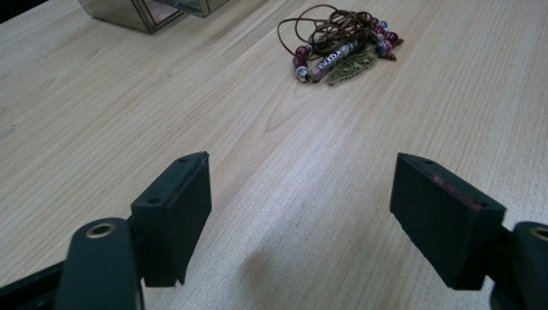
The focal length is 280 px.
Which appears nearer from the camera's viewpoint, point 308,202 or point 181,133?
point 308,202

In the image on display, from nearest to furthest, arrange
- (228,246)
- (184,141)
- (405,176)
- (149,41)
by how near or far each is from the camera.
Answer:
(405,176) < (228,246) < (184,141) < (149,41)

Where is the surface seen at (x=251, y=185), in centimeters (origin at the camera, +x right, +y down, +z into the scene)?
(-1.1, 1.5, 14.1)

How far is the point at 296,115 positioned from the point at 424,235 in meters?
0.10

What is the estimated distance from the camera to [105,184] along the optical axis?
15.9 centimetres

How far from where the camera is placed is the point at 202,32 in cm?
25.4

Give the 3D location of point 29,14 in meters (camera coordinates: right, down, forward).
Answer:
(-0.327, -0.188, 0.373)

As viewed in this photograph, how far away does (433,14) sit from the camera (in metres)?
0.20

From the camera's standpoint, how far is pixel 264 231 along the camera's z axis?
12.5 cm

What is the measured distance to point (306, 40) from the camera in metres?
0.21

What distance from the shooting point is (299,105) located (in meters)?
0.17

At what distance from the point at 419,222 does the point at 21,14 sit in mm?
530

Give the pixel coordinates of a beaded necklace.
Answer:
(339, 44)

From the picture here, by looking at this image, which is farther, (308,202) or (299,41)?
(299,41)

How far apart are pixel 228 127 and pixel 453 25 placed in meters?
0.17

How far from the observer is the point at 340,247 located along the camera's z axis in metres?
0.12

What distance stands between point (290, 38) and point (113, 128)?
146 mm

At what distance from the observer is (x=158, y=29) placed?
0.27 m
